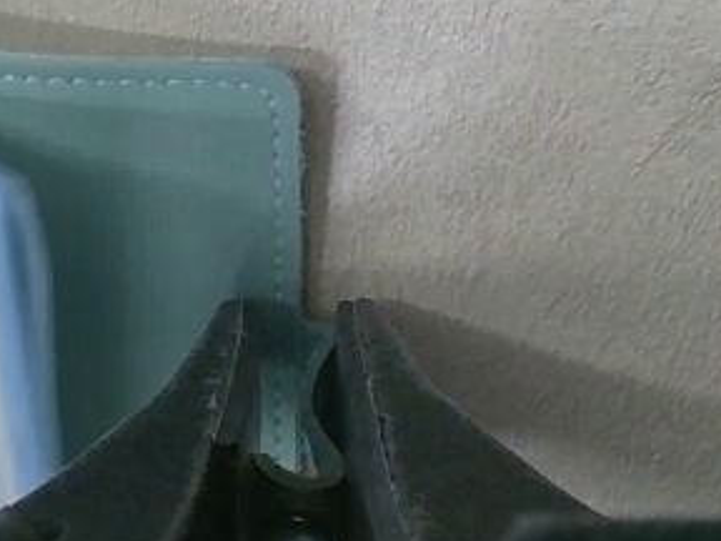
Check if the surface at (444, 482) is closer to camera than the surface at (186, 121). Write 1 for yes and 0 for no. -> 1
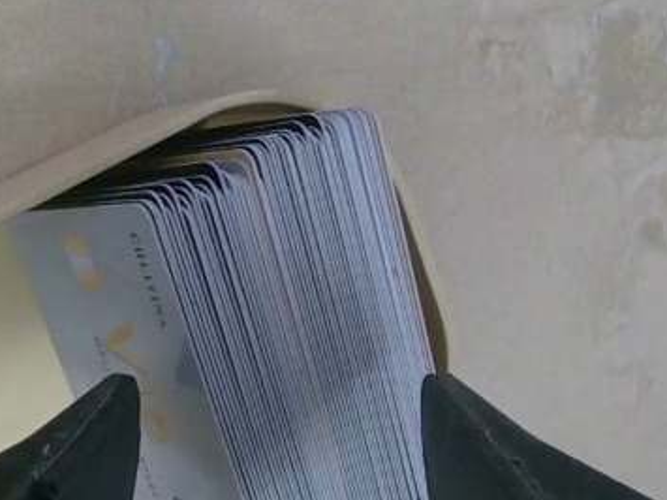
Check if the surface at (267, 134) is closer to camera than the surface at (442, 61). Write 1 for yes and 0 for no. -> 1
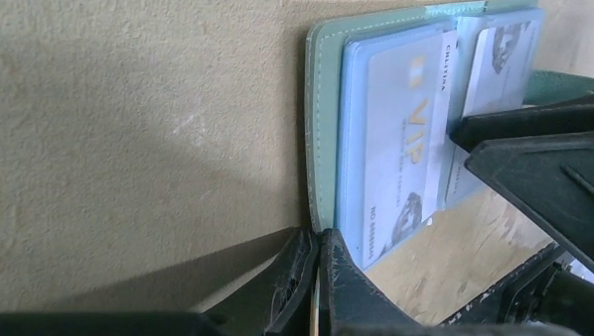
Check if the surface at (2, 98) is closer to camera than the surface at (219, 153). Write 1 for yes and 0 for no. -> 1
